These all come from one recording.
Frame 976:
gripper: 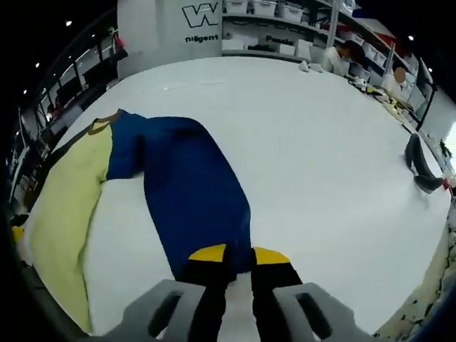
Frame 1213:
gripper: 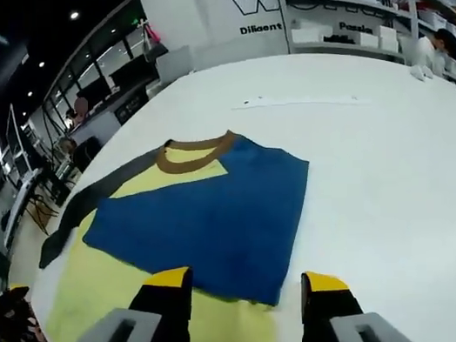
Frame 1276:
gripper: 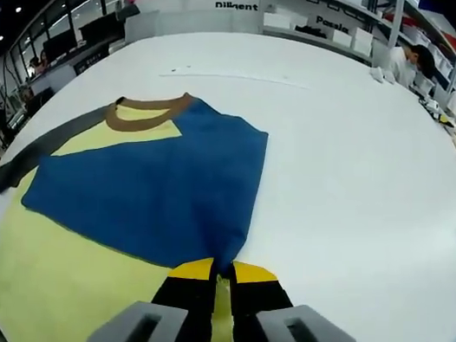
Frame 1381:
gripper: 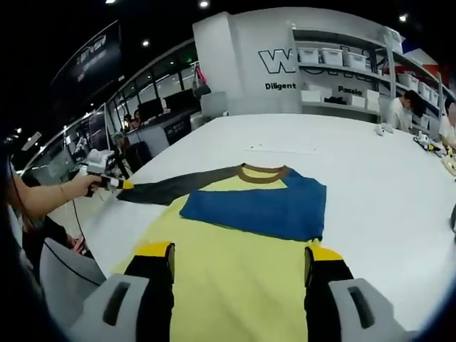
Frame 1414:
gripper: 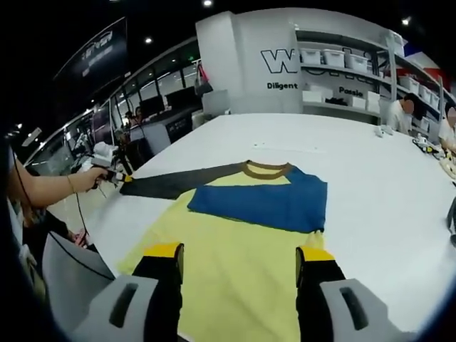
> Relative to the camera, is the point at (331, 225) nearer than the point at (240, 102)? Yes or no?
Yes
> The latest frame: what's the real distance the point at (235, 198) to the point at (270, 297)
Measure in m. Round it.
0.22 m
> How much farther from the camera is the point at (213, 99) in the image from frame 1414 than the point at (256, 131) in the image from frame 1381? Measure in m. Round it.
1.47 m
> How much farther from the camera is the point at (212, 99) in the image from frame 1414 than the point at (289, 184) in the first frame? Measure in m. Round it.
2.02 m
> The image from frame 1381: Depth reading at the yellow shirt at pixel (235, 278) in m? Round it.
0.19 m
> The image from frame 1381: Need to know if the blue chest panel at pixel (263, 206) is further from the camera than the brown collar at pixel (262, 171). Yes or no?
No
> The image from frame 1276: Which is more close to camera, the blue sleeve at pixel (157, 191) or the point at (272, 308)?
The point at (272, 308)
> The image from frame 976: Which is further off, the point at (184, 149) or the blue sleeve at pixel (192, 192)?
The point at (184, 149)
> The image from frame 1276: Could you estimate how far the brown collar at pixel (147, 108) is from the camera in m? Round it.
0.23 m
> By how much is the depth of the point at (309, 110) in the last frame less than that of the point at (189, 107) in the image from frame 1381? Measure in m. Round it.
0.57 m
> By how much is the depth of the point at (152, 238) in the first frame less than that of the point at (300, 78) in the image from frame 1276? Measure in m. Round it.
0.21 m
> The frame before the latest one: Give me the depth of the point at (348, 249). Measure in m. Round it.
0.18 m
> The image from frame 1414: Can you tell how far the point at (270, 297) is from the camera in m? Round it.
0.16 m
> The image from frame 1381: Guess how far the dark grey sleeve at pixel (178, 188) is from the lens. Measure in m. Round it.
0.40 m
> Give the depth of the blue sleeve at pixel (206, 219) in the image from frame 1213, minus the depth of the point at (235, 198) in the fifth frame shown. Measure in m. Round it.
-0.16 m
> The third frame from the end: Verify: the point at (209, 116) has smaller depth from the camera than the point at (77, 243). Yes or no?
No
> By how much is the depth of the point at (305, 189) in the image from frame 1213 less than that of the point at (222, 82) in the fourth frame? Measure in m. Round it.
2.00 m
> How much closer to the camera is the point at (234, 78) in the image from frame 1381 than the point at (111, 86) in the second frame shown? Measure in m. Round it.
0.77 m
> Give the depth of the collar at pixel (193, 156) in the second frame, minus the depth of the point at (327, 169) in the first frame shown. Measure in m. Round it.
0.09 m
